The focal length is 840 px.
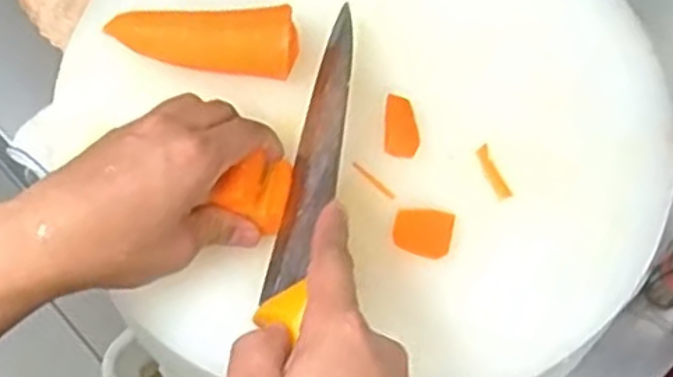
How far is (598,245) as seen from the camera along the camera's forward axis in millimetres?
470

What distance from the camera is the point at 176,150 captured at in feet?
1.285

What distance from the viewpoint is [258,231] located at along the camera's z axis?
0.450 meters

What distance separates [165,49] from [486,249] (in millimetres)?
217

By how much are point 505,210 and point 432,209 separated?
0.139ft

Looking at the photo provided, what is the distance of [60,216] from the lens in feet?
1.217

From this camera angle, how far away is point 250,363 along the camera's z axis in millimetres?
334

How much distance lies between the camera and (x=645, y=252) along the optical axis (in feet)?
1.543

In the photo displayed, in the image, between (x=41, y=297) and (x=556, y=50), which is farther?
(x=556, y=50)

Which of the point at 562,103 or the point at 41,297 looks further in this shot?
the point at 562,103

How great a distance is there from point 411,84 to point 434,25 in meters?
0.041

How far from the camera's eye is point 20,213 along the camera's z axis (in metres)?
0.369

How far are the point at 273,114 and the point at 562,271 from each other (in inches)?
7.28

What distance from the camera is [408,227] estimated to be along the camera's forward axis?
1.529 feet

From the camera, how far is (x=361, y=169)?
48.7 centimetres

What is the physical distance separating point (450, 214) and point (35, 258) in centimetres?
22.5

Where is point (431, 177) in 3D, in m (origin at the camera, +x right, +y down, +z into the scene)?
(0.054, -0.006, 0.487)

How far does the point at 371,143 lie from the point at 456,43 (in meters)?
0.083

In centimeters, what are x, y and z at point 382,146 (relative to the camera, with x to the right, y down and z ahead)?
(2.7, -2.4, 49.1)

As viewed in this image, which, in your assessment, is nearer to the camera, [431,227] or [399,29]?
[431,227]

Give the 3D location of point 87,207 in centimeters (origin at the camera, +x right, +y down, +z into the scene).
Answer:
(-11.2, 0.9, 37.4)

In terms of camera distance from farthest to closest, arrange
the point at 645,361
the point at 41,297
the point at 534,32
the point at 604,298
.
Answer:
the point at 645,361 → the point at 534,32 → the point at 604,298 → the point at 41,297

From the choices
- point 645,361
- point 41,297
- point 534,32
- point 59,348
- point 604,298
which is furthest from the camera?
point 59,348
